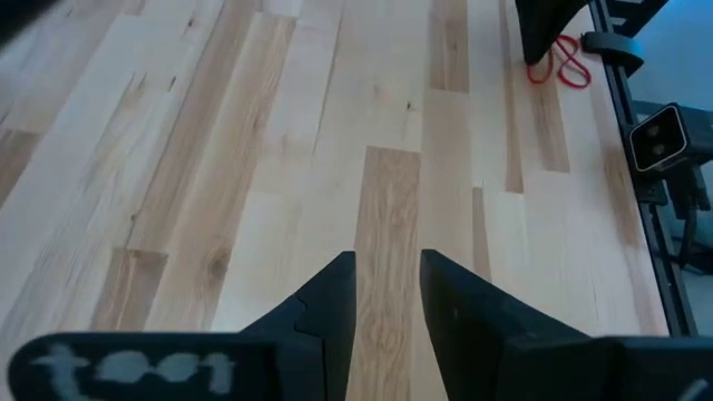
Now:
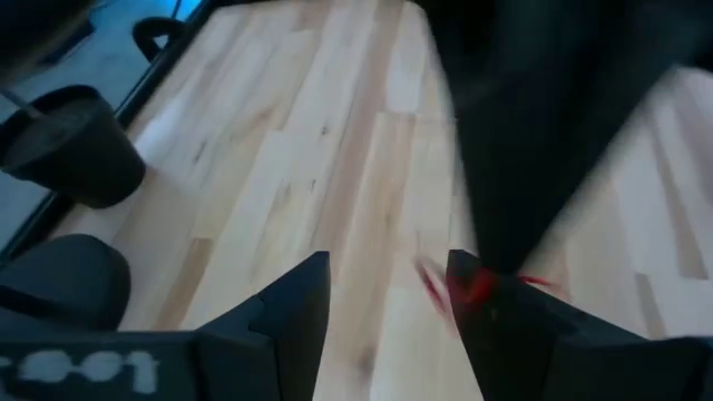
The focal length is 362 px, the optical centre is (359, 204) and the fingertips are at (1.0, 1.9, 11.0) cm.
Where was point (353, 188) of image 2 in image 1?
[219, 91]
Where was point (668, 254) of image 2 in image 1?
[500, 172]
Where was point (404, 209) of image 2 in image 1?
[272, 118]
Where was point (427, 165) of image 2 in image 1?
[301, 74]
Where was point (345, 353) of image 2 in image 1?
[198, 257]
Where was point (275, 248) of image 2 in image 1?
[119, 149]
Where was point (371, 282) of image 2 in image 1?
[230, 188]
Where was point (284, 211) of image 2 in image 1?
[135, 108]
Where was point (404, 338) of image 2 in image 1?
[260, 241]
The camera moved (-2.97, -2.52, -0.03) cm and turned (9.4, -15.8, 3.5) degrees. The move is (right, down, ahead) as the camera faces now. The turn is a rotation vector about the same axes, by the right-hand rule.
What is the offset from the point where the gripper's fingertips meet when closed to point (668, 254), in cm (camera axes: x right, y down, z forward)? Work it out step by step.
Match in image 1: (500, 172)
Lens distortion: small, but the parallax is too slight for a reliable depth
Depth by eye ≈ 26.1 cm
Right of the camera ≈ 22.7 cm
Down from the camera ≈ 3.7 cm
Offset = (right, down, depth) - fingertips = (22.7, 3.7, 26.1) - (1.0, 1.9, 11.0) = (21.7, 1.8, 15.1) cm
Between the fingers? no
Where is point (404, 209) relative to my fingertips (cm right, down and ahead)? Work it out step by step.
Match in image 1: (272, 118)
Lens distortion: small
With the camera's turn undone = (272, 118) rotated by (-9.4, 15.8, -3.5) degrees = (371, 183)
Shift in x = 371 - 404 = -33 px
Pixels from centre = 371 - 359 = 12 px
Depth = (focal length × move right - pixels from centre × move ahead) / shift = (362 × (-2.97) - 12 × (-0.03)) / (-33) = (-1075.14 - (-0.36)) / (-33) = -1074.78 / (-33) = 32.6 cm
Right of the camera = (x - centre x) × depth / focal length = (404 - 359) × 32.6 / 362 = 4.1 cm
Down from the camera = (y - centre y) × depth / focal length = (209 - 204) × 32.6 / 362 = 0.5 cm
Offset = (right, down, depth) - fingertips = (4.1, 0.5, 32.6) - (1.0, 1.9, 11.0) = (3.1, -1.4, 21.6) cm
Between the fingers? no
